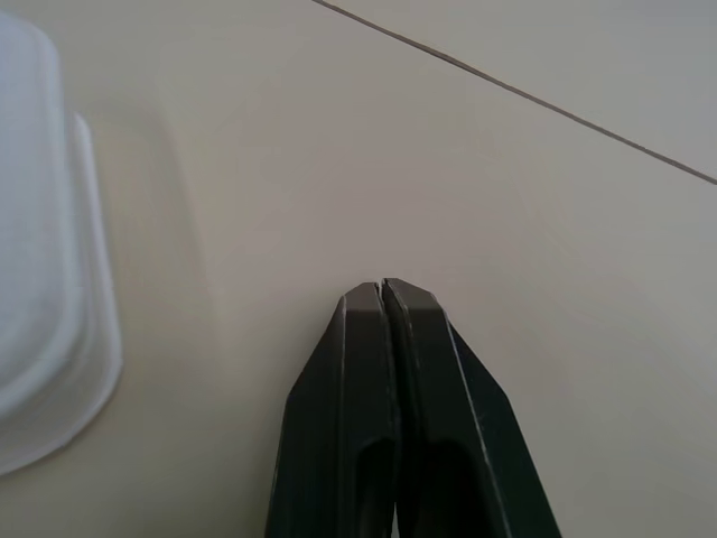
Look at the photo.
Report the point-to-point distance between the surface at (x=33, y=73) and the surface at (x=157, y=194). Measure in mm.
about 34 mm
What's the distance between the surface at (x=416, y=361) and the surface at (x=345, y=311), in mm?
about 16 mm
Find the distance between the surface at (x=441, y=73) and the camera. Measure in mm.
about 166 mm
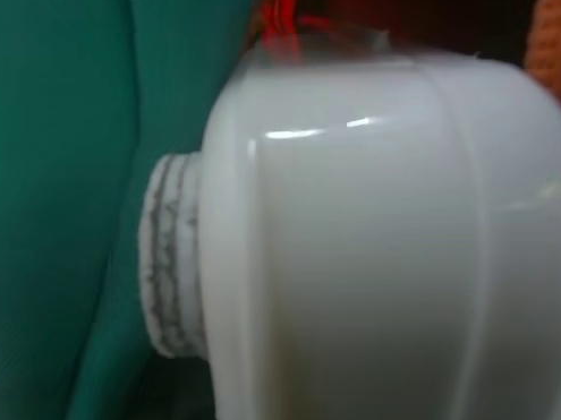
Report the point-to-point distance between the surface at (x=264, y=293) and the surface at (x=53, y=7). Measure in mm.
about 48 mm
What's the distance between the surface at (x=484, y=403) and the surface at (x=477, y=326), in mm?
about 11 mm
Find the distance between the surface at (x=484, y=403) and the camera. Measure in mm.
about 58 mm
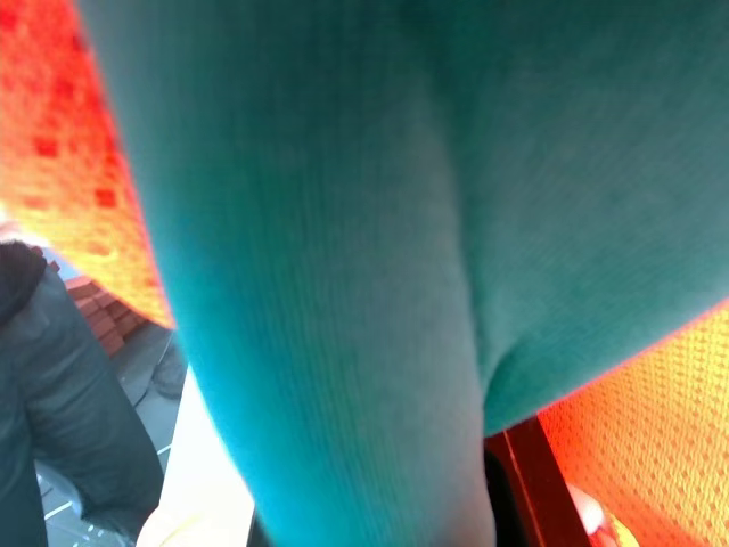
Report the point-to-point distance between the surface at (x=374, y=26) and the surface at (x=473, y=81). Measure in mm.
about 12 mm
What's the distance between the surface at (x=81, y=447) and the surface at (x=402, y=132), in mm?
about 733 mm
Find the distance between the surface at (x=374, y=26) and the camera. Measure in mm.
about 42 mm
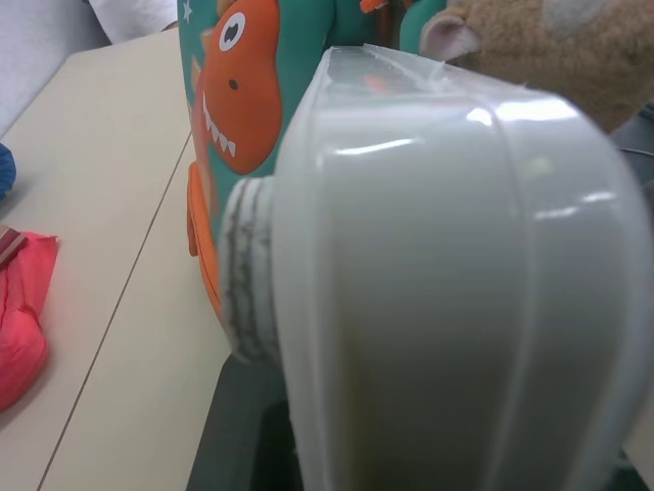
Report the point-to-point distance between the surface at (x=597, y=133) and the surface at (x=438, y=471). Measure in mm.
about 47 mm
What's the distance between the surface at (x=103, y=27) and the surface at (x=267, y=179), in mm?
about 1027 mm
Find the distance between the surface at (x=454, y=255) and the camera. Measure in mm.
about 45 mm
